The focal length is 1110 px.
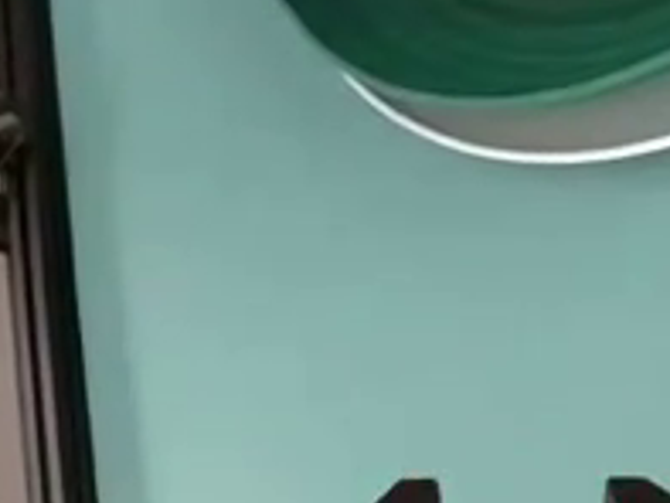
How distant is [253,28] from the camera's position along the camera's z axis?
0.405 meters

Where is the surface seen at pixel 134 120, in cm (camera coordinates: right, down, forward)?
(-7.8, -5.1, 44.6)

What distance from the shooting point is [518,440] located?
0.970 feet

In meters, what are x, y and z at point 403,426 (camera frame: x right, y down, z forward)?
(0.021, 0.052, 0.325)

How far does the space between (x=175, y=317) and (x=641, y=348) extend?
0.188 m

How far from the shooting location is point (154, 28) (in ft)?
1.464

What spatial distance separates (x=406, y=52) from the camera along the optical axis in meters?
0.314

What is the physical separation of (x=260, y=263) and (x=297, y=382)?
47 millimetres

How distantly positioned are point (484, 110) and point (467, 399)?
3.20 inches

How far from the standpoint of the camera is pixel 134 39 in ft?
1.497

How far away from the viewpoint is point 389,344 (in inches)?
13.15

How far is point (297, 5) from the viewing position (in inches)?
13.34

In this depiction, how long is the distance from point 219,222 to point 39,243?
9.5 centimetres

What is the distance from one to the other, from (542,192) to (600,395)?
0.199ft

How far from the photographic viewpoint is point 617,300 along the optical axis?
0.284 meters

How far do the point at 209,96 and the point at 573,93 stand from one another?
18.5cm

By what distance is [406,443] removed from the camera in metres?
0.322

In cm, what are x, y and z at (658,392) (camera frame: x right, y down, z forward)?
(8.2, 3.6, 27.1)
